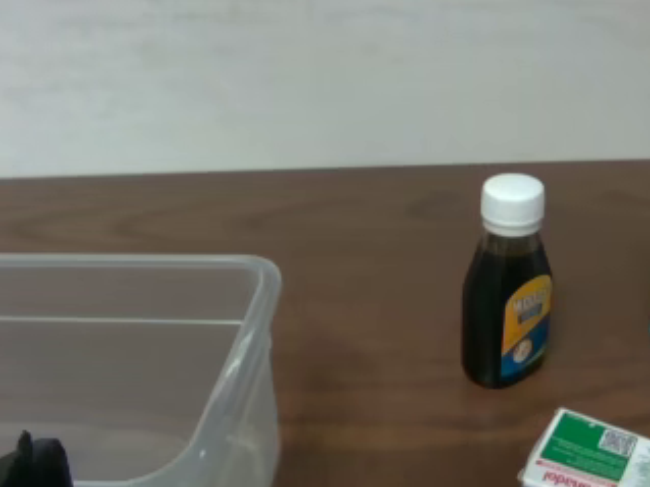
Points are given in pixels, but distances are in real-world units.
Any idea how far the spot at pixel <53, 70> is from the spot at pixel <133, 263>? Around 36.7 cm
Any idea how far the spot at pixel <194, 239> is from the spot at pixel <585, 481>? Around 35.7 cm
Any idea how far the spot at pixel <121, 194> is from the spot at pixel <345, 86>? Around 22.2 cm
